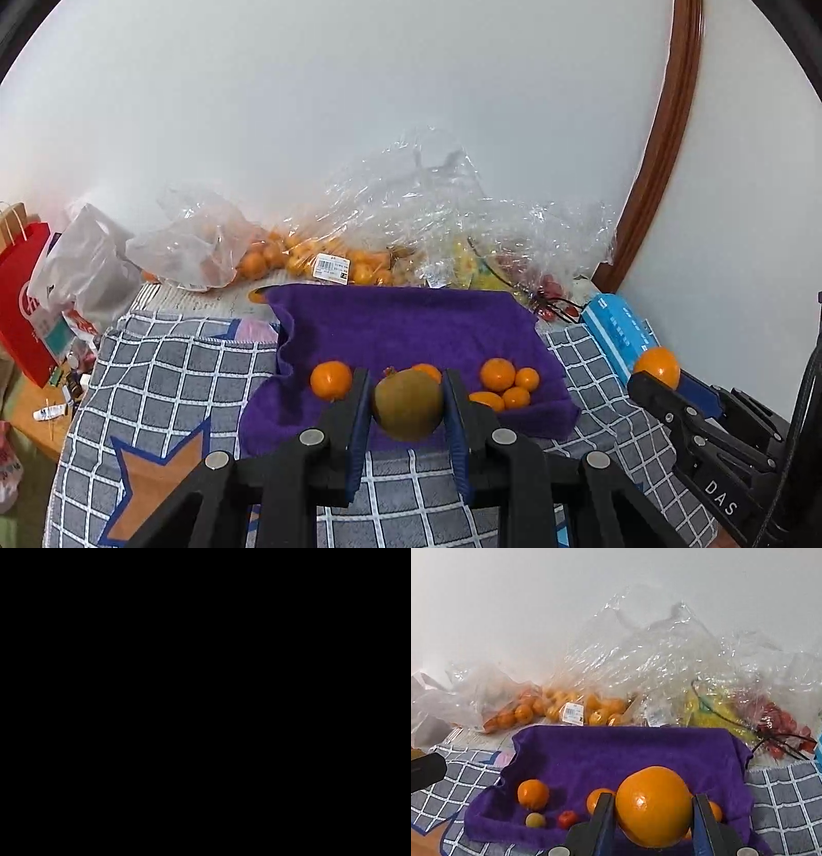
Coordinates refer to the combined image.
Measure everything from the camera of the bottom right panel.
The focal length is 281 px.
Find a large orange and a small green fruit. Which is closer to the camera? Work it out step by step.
Large orange: pixel (654, 805), depth ≈ 10.4 cm
Small green fruit: pixel (536, 821), depth ≈ 31.4 cm
Depths: 10.4 < 31.4
Answer: large orange
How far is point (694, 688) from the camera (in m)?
0.464
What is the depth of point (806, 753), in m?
0.420
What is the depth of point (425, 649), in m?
0.543
